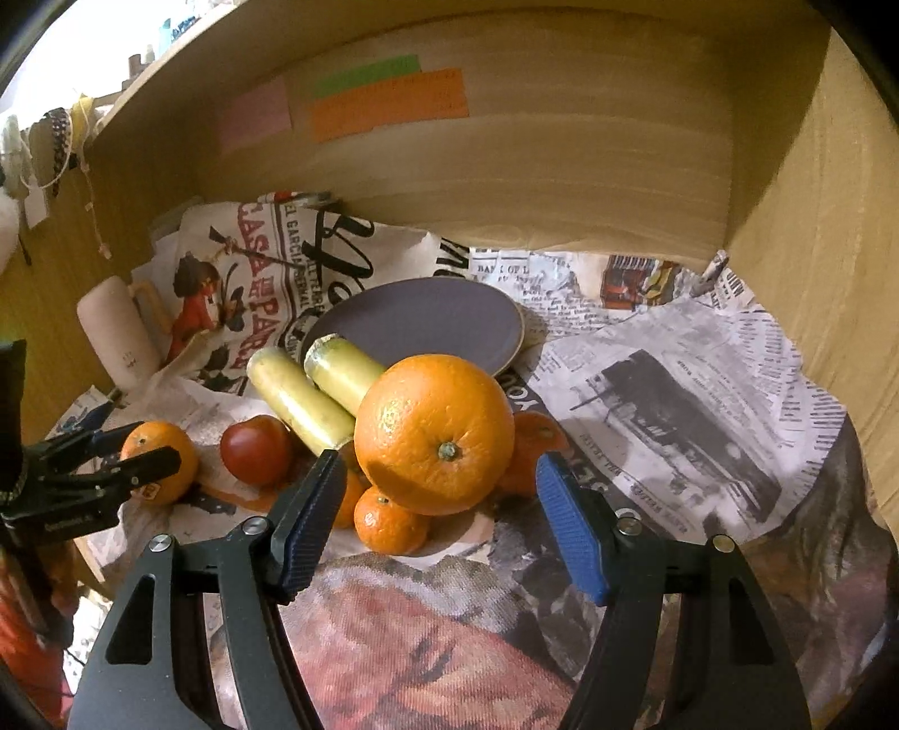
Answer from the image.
Measuring horizontal pixel position from the image's left edge, is the large orange located at [435, 429] nearer to that edge than the red tomato located at [257, 447]?
a. no
b. yes
a

Looking from the camera, where would a wedge on the large orange located at [435, 429] stop it from drifting sideways into the red tomato located at [257, 447], right or left?
a. right
b. left
b

In the OpenGL convention, where the camera looks down the negative z axis, which object has the more negative z value, the large orange located at [435, 429] or the red tomato located at [257, 447]?
a. the large orange
b. the red tomato
b

